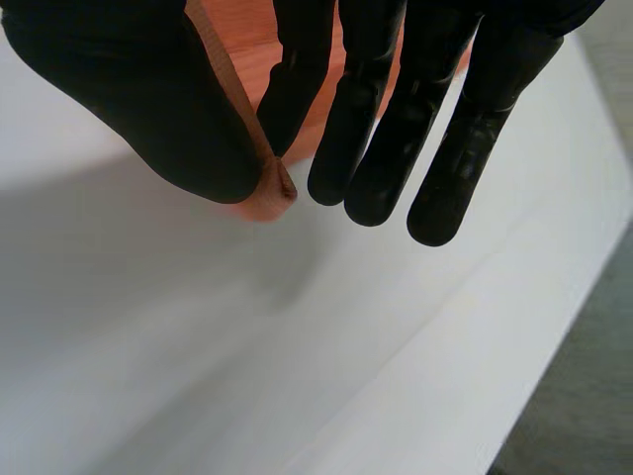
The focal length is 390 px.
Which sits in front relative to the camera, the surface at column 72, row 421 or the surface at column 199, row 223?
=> The surface at column 72, row 421
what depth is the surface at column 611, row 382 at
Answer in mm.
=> 770 mm
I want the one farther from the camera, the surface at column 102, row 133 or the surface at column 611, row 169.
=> The surface at column 611, row 169
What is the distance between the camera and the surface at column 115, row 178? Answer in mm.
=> 167 mm
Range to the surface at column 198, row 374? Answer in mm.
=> 177 mm
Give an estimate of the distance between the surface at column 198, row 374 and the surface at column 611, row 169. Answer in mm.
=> 632 mm
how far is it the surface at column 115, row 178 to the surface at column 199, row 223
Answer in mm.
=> 41 mm
